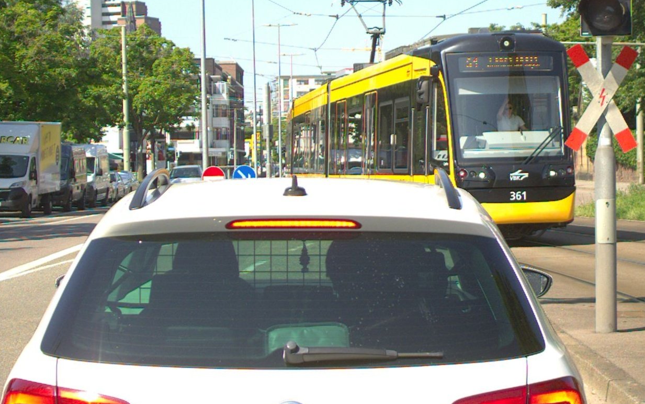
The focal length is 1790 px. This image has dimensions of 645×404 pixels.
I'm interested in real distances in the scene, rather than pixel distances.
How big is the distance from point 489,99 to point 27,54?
37.8m

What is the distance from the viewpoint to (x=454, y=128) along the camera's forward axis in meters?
29.7

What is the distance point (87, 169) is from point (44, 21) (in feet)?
18.5

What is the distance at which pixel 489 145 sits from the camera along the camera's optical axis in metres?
29.7

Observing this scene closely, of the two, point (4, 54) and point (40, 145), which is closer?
point (40, 145)

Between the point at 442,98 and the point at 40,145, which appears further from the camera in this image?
the point at 40,145

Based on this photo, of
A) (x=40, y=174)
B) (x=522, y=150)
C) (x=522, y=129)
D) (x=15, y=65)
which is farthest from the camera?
(x=15, y=65)

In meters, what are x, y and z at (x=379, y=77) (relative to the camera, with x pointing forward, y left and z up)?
(35.53, -1.13, 2.45)

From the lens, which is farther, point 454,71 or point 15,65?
point 15,65

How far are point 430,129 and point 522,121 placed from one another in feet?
5.29

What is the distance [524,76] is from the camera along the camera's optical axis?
29.9 m

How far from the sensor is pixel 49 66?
210 ft

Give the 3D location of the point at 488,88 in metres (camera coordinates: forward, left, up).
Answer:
(29.96, -2.79, 1.89)

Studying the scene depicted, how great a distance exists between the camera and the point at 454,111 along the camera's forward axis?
97.7 feet

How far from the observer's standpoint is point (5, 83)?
6472 cm

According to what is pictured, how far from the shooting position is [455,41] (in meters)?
29.9

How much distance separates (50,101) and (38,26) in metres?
9.09

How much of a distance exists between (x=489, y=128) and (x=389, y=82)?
3995mm

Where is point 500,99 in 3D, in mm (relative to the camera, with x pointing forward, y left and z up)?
(30791, -3071, 1755)

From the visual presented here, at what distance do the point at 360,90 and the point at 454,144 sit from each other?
8.03 m

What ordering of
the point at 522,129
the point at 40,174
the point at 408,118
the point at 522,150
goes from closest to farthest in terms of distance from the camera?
the point at 522,150, the point at 522,129, the point at 408,118, the point at 40,174

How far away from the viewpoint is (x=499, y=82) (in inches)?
1183

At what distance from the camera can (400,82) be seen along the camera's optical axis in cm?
3285
